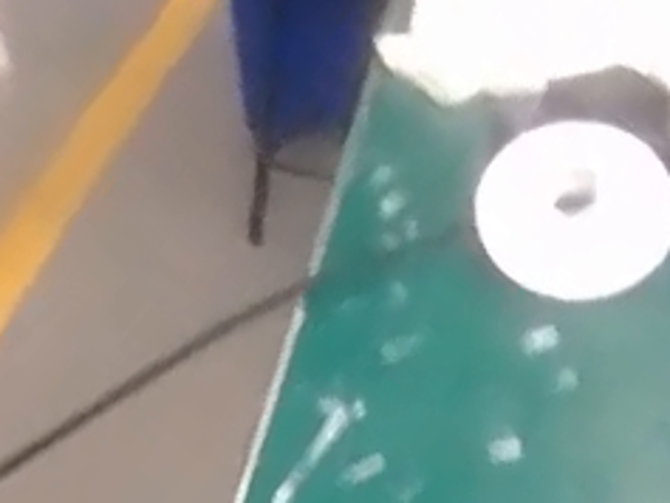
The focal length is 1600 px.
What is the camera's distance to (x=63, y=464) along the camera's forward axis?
5.660 ft

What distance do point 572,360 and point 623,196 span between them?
0.07 meters

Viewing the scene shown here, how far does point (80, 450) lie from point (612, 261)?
48.13 inches

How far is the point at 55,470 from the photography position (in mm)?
1712

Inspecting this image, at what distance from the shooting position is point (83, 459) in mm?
1696

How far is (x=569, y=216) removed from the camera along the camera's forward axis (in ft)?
1.84

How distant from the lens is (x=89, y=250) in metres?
2.34

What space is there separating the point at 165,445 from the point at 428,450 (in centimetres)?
120.6

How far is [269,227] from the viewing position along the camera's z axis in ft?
7.33

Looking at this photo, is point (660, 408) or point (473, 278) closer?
point (660, 408)

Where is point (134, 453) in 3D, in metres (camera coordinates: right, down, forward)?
(-0.200, 0.205, 1.679)

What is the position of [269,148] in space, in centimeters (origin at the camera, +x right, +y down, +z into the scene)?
(-8.8, -14.3, 224.0)

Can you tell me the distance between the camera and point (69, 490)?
1.70m

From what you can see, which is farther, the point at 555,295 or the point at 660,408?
the point at 555,295

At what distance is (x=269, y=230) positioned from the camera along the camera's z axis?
223.6 centimetres

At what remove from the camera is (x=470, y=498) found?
465 millimetres

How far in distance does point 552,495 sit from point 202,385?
1198 mm

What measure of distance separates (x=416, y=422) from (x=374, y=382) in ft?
0.09

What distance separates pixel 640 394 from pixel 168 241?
182.1 centimetres

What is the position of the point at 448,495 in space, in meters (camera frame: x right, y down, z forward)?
(0.033, 0.071, 0.467)
